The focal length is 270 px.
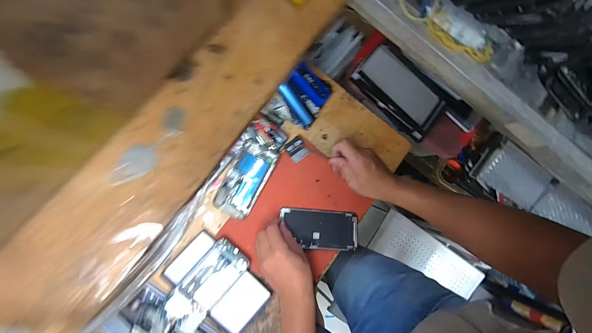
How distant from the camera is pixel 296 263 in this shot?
43.4 cm

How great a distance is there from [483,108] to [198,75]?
0.382m

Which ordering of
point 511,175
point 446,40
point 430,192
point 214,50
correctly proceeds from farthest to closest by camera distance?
point 511,175 > point 430,192 > point 446,40 > point 214,50

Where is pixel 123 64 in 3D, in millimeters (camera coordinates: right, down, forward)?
(-58, -34, 90)

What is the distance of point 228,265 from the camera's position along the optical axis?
0.477m

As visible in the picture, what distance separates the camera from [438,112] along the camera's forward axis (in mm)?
541

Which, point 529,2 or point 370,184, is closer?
point 529,2

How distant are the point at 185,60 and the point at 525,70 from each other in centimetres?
41.7

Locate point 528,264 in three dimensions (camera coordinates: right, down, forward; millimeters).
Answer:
(276, 116, 320)

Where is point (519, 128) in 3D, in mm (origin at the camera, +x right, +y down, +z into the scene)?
(294, -50, 354)

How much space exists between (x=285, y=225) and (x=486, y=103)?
35.8cm

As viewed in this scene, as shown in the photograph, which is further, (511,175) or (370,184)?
(511,175)

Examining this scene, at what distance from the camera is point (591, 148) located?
352mm

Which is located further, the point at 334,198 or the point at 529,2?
the point at 334,198

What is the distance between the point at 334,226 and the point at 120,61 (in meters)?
0.473

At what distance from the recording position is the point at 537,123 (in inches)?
13.68

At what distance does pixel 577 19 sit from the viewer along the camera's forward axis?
0.951 feet

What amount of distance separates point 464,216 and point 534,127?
0.468 ft

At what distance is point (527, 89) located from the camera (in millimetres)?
349

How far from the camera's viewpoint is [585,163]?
353 millimetres

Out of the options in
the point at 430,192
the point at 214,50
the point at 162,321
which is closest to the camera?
the point at 214,50

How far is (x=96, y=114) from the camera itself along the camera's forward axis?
98 mm

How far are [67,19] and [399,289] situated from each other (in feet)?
1.943
